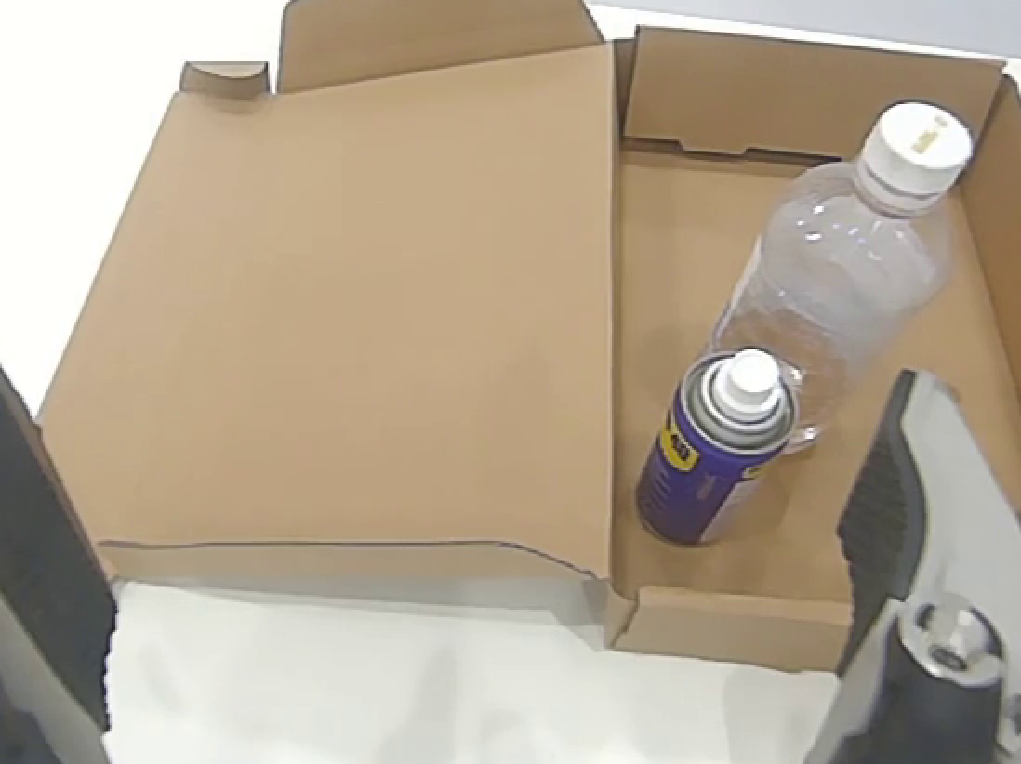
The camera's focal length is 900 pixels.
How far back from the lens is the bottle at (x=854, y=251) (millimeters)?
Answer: 314 mm
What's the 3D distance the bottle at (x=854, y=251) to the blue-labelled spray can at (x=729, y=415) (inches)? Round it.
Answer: 3 in
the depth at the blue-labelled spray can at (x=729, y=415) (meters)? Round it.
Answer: 0.32 m
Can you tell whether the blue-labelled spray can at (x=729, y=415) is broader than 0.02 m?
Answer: yes
